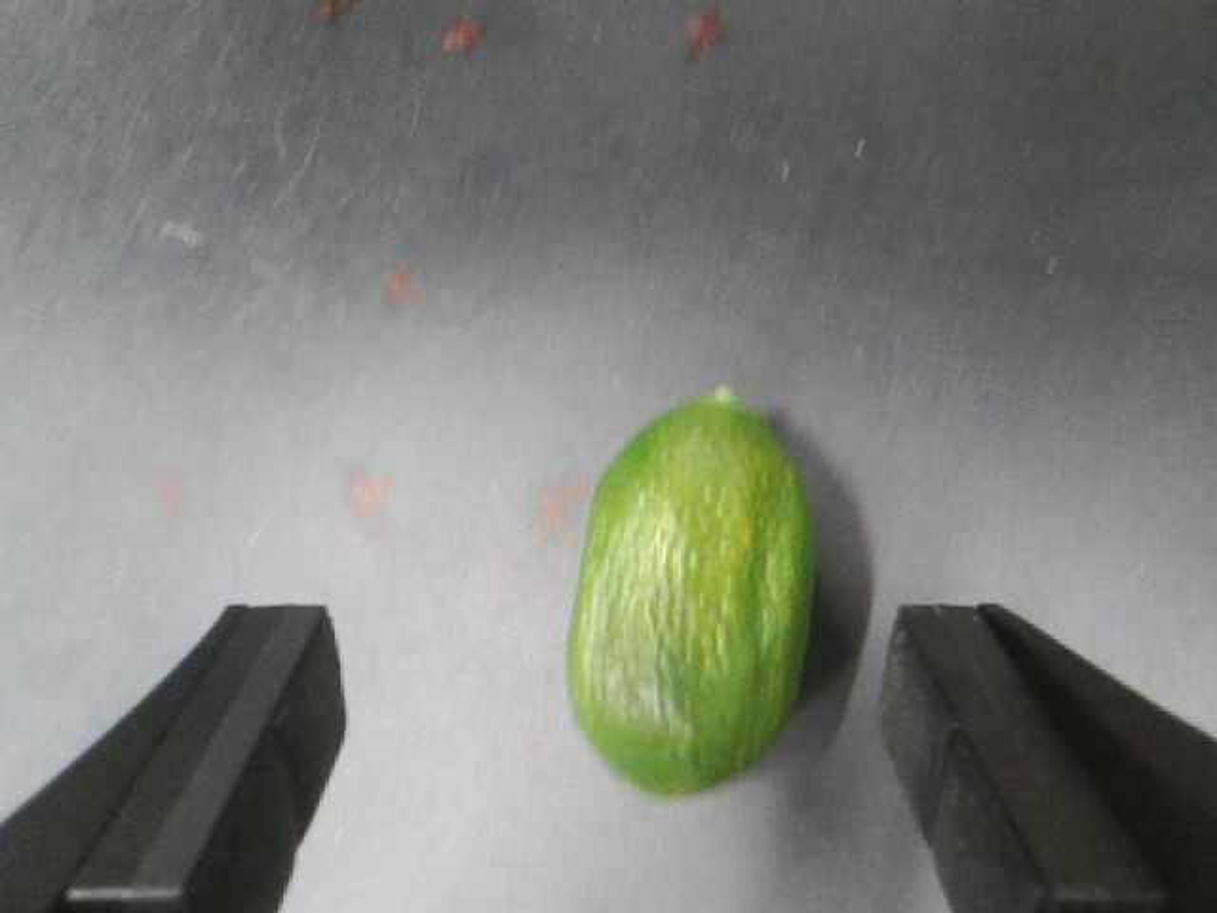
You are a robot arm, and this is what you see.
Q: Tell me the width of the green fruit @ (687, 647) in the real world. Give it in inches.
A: 2 in
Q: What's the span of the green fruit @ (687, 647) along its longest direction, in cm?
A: 9 cm
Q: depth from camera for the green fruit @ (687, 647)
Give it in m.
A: 0.18 m
